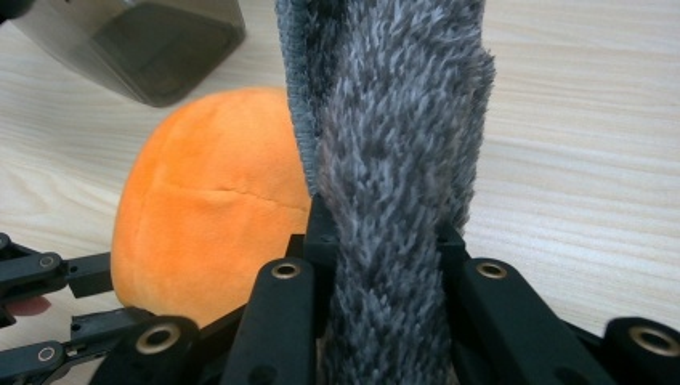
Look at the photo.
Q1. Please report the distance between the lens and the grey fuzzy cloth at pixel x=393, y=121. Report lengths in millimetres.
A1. It's roughly 71 mm from the lens.

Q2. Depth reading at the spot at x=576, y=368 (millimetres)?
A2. Roughly 48 mm from the viewpoint.

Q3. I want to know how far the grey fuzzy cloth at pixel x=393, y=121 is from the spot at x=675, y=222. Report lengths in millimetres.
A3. About 211 mm, straight-line.

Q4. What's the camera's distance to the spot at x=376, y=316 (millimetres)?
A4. It's roughly 68 mm from the lens.

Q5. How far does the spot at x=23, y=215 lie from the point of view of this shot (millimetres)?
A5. About 272 mm from the camera.

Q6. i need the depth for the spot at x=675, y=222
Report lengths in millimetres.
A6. Roughly 189 mm from the viewpoint.

